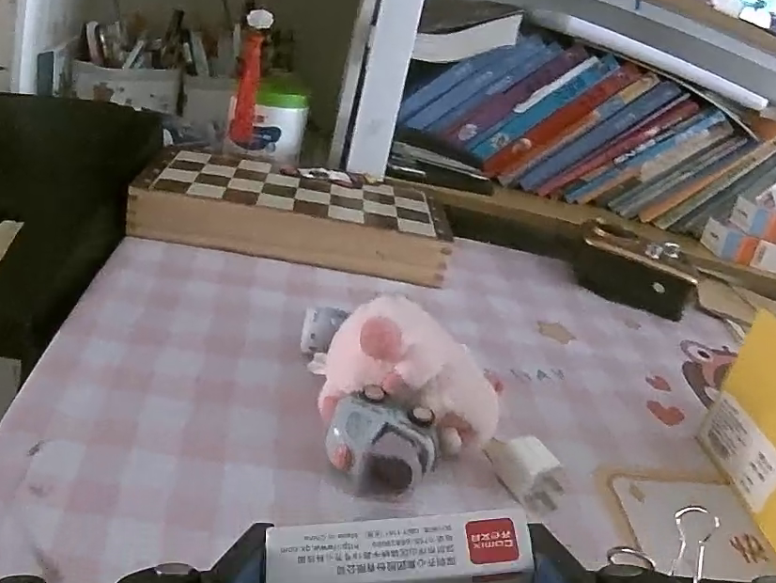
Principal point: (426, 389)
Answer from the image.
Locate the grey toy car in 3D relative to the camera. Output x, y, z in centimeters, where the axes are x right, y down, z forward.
(-0.7, 3.6, 37.3)

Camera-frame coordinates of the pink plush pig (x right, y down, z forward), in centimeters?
(1.0, -0.8, 39.3)

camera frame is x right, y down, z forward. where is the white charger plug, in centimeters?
(8.2, 5.7, 39.8)

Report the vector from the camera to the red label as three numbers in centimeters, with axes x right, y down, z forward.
(1.9, 3.3, 13.4)

